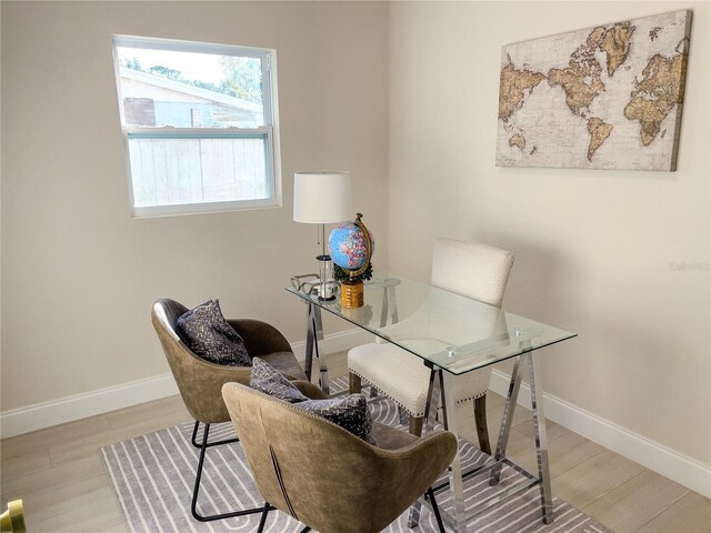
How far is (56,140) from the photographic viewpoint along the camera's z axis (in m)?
2.75

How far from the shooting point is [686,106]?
7.22 ft

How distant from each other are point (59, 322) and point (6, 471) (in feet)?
2.50

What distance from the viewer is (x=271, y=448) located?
1.50 m

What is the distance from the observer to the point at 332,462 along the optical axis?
4.57ft

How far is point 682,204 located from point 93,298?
2.95 meters

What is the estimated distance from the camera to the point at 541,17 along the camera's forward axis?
2.70 meters

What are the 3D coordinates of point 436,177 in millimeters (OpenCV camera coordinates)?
(524, -582, 3512)

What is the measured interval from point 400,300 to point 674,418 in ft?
4.41

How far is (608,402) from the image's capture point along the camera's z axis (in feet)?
8.90

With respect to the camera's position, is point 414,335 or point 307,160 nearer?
point 414,335

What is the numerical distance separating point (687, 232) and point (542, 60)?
1080 mm

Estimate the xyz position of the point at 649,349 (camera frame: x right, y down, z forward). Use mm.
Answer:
(1355, 382, 2488)

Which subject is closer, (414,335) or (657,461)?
(414,335)

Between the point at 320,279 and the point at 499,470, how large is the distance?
1271mm

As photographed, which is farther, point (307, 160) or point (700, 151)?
point (307, 160)

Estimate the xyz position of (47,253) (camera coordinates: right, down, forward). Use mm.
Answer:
(-1615, -67, 2826)

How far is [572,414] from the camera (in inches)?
114

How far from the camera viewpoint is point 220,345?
222cm

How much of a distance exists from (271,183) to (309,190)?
91 centimetres

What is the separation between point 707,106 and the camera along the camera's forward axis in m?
2.13

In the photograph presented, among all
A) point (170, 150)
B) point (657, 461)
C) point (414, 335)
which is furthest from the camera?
point (170, 150)

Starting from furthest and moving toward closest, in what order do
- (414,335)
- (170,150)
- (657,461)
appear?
(170,150)
(657,461)
(414,335)
